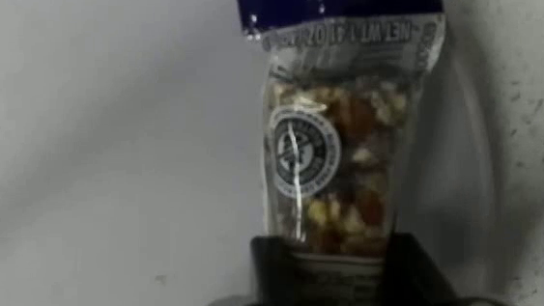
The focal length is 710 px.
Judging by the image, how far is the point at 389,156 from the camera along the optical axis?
6.19 inches

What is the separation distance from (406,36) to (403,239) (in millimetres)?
45

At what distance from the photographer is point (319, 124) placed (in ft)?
0.499

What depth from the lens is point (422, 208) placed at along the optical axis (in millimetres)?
199

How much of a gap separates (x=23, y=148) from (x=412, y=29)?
108mm

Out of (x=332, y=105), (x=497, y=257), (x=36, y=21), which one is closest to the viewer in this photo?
(x=332, y=105)

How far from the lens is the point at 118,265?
20.3 cm

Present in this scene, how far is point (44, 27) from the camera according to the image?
0.611ft

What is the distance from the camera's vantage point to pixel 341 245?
0.159 metres

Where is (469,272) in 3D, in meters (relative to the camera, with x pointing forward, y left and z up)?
(0.210, -0.057, -0.035)

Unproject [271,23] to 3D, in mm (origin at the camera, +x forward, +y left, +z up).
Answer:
(156, 1, 28)

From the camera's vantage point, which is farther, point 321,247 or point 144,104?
point 144,104

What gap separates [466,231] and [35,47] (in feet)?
0.426

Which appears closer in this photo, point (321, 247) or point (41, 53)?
point (321, 247)

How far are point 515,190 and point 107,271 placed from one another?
11.9 centimetres

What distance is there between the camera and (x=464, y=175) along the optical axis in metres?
0.200

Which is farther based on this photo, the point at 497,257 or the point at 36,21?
the point at 497,257

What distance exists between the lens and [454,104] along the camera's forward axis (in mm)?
196

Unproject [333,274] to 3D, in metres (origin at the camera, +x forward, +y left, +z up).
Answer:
(0.160, -0.014, -0.028)

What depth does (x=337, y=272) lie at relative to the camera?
160mm

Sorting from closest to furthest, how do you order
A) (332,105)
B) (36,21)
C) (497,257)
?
1. (332,105)
2. (36,21)
3. (497,257)

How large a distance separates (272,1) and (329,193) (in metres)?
0.043
